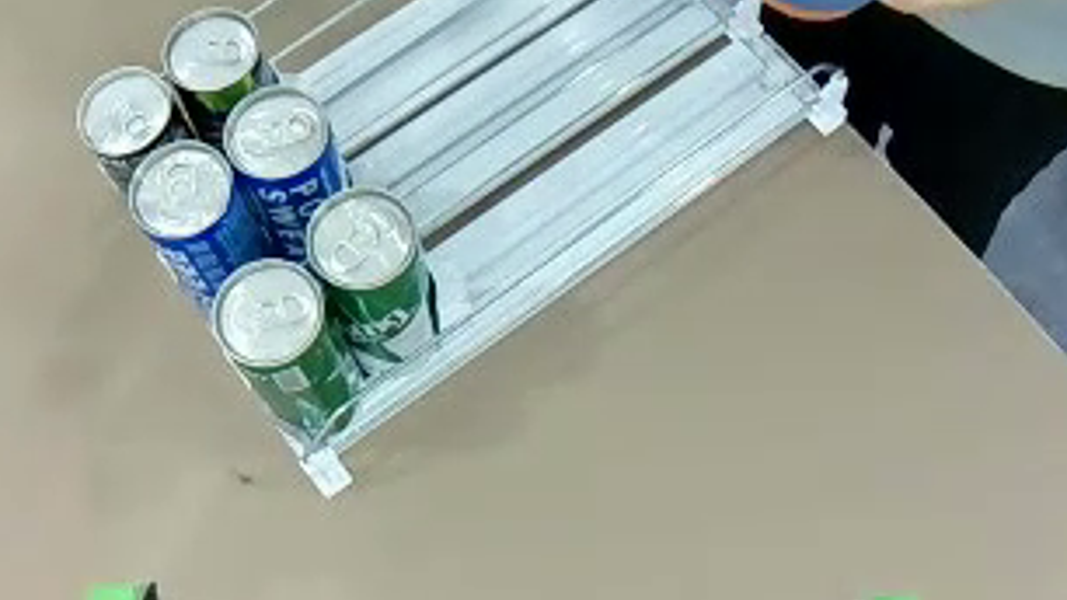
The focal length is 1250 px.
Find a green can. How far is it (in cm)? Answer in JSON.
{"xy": [270, 312], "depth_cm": 56.0}
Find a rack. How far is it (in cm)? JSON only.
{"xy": [528, 64], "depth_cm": 75.8}
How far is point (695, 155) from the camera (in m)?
0.729
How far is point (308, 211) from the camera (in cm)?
62.0
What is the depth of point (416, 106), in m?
0.751
